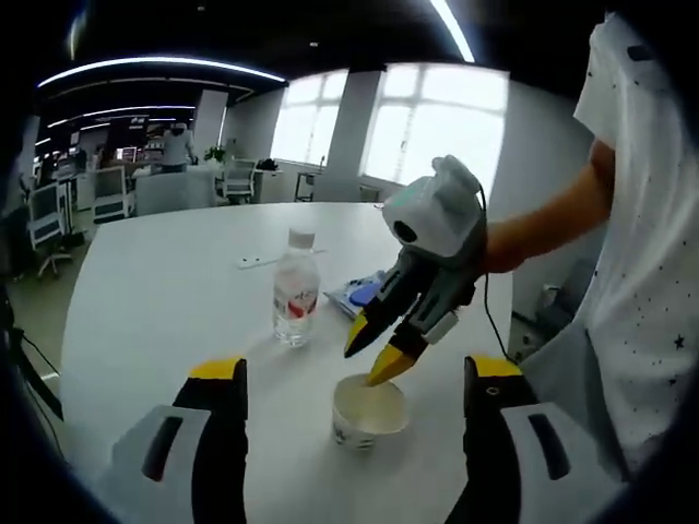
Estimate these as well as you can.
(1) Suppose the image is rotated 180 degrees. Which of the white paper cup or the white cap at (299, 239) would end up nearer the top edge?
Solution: the white paper cup
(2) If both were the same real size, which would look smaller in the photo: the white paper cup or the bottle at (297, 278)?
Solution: the bottle
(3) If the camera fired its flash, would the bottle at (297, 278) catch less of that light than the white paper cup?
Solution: yes
